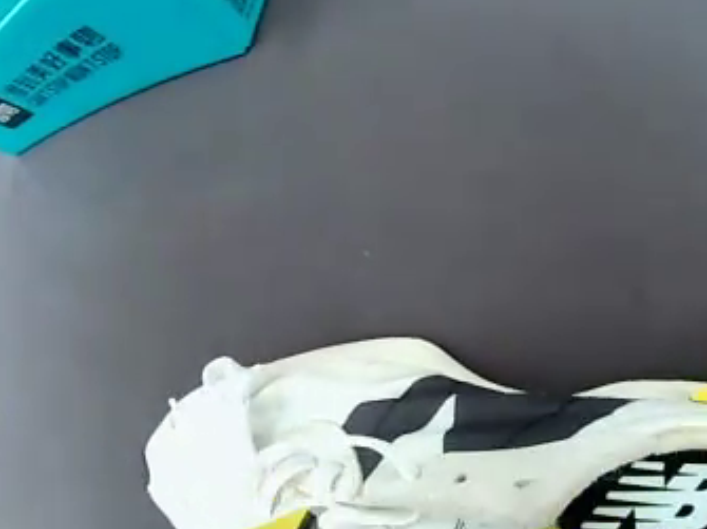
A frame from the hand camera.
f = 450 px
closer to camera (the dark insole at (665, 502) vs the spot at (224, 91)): The dark insole at (665, 502).
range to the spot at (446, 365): 7.1 inches.
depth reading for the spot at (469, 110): 8.4 inches.
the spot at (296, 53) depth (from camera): 10.3 inches.
